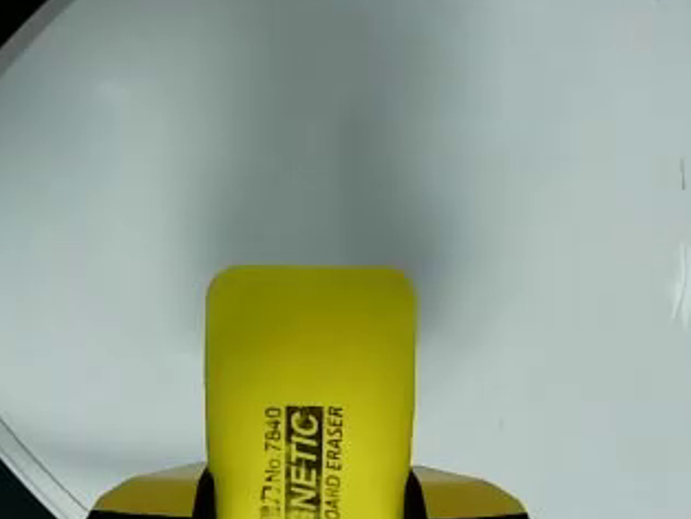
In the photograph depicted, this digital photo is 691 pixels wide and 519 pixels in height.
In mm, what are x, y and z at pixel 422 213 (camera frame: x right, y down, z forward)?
(32, -19, 192)

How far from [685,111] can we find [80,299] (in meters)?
0.337

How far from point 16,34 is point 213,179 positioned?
5.80 inches

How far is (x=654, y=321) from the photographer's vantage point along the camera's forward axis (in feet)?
0.661

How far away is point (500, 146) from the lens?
0.198 meters

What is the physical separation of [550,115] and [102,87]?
21.1 centimetres

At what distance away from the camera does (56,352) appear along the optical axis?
0.565 feet

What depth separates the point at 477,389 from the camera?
0.189m

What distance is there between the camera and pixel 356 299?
9.6 centimetres

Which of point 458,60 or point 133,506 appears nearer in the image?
point 133,506

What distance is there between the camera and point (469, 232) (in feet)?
0.636

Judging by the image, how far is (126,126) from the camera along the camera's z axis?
183 mm

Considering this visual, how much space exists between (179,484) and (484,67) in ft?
0.678

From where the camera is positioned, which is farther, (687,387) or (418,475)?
(687,387)

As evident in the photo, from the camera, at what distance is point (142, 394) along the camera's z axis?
6.89 inches

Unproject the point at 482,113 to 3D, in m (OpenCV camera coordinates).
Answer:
(0.063, -0.066, 0.199)

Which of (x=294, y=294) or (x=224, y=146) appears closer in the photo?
(x=294, y=294)

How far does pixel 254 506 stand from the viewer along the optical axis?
85mm

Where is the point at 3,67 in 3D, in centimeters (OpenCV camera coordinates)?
(-17.5, -10.2, 17.8)

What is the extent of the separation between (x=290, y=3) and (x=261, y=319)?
0.167 metres

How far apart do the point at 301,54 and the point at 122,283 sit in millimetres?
126
